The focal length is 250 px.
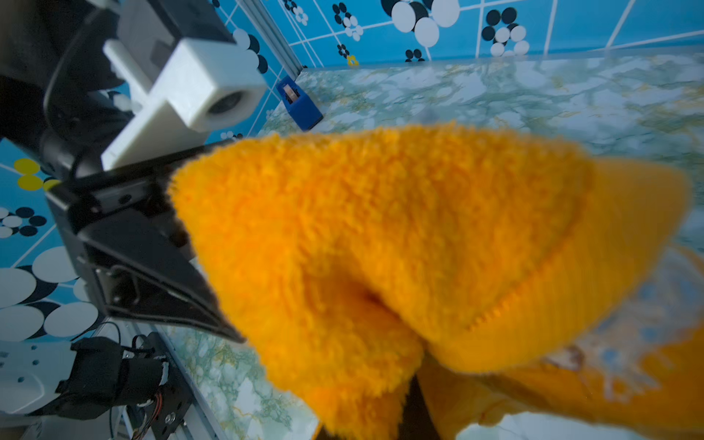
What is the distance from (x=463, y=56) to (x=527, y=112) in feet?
0.732

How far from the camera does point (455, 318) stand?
0.051 meters

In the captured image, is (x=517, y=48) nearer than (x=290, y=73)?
Yes

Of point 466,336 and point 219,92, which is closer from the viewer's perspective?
point 466,336

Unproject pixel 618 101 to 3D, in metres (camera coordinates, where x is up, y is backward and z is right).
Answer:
(0.143, -0.330, 0.339)

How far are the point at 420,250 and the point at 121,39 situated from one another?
0.473 ft

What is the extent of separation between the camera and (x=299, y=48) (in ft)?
2.402

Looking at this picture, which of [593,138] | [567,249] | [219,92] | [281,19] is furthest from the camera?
[281,19]

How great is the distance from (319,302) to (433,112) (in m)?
0.466

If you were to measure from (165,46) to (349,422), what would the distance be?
0.129 meters

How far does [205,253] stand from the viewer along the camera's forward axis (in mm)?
54

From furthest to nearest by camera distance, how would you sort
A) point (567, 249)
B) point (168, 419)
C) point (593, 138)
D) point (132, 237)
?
point (168, 419) > point (593, 138) > point (132, 237) > point (567, 249)

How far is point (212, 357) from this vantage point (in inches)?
16.60

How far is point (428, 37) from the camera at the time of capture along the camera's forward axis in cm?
53.0

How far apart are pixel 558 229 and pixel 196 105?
11.6 cm

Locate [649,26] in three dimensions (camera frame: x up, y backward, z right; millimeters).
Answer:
(249, -345, 399)

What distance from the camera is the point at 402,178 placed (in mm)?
47

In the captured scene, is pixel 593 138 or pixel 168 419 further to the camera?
pixel 168 419

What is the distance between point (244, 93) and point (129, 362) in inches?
20.83

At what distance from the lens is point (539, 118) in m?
0.364

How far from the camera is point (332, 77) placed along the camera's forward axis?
0.669 metres

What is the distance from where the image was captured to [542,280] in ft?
0.151

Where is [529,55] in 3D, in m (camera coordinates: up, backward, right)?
(0.261, -0.431, 0.286)
